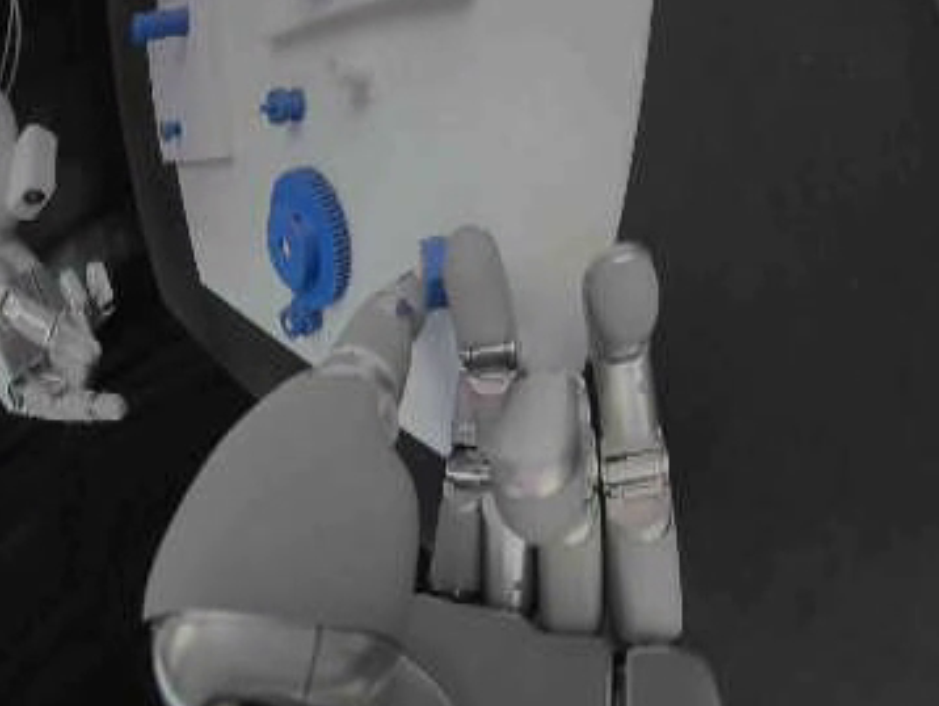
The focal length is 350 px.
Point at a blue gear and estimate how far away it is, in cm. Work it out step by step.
Pixel: (310, 248)
Opposite edges: (298, 168), (320, 324)
Size in the image = sqrt((320 - 298)^2 + (324 - 168)^2) = 158 px
Real size ≈ 7.5 cm
Distance from the camera = focal length * real size / size in the image = 350 * 7.5 / 158 = 16.6 cm
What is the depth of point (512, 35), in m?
0.084
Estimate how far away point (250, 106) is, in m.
0.168
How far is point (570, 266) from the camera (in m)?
0.107
